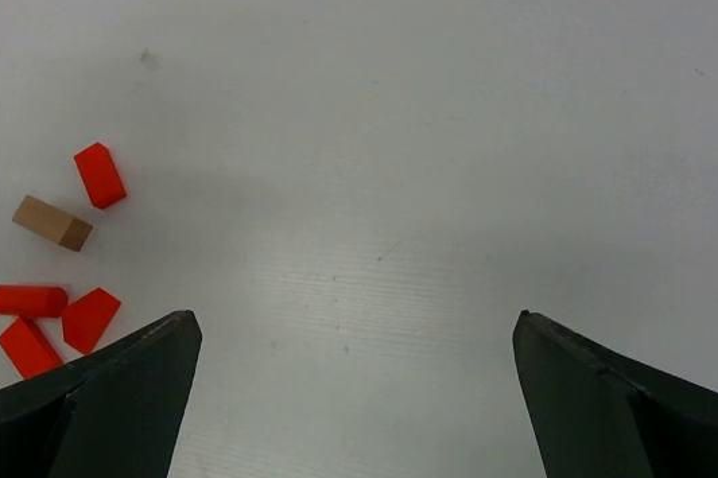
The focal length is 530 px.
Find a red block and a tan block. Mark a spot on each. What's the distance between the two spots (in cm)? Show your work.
Red block: pixel (94, 163), depth ≈ 42.6 cm
Tan block: pixel (35, 214), depth ≈ 40.7 cm
Gap in the image plane ≈ 5.6 cm
Depth gap = 42.6 - 40.7 = 1.9 cm
Total distance = √(gap in the image plane² + depth gap²) = √(5.6² + 1.9²) = 5.9 cm
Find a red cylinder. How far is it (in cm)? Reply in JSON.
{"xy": [31, 302], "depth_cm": 39.2}
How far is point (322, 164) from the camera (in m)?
0.404
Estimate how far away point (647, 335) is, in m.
0.339
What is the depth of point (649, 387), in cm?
8.7
